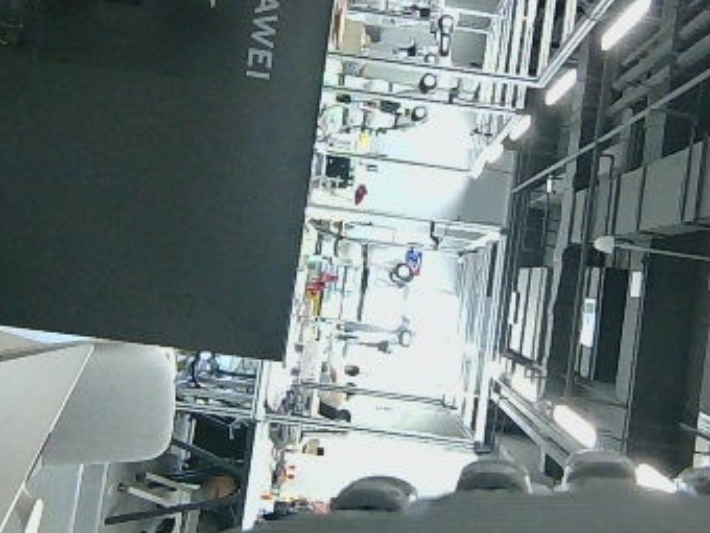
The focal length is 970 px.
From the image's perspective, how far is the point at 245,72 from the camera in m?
0.731

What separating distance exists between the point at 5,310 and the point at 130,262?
10.6cm

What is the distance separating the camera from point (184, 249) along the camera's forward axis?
0.739 m

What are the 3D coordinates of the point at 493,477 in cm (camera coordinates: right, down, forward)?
(2.0, 3.0, 13.7)

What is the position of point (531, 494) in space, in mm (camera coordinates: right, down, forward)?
(22, 28, 119)

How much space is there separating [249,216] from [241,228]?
0.011m

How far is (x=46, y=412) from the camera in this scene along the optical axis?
916mm

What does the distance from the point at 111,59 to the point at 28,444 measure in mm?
363

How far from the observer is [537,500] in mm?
114

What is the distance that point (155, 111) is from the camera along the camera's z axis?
0.737 m

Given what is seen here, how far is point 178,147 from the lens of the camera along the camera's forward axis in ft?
2.417

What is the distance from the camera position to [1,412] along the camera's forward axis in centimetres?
92.8

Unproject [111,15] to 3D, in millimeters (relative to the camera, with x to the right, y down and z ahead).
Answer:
(-183, -190, 738)

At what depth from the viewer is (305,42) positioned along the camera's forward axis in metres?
0.729

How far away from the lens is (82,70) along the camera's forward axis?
2.432 feet

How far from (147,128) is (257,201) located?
10.0 centimetres
